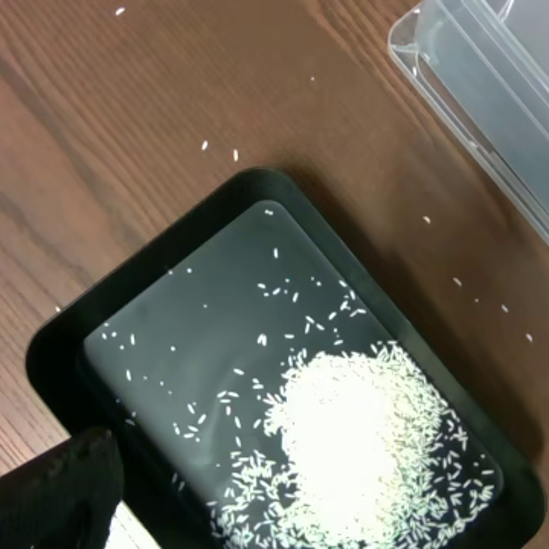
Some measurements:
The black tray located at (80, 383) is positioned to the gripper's left.
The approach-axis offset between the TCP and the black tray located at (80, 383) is 0.177 m.
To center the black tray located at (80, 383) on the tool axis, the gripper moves 0.162 m left and 0.125 m down.
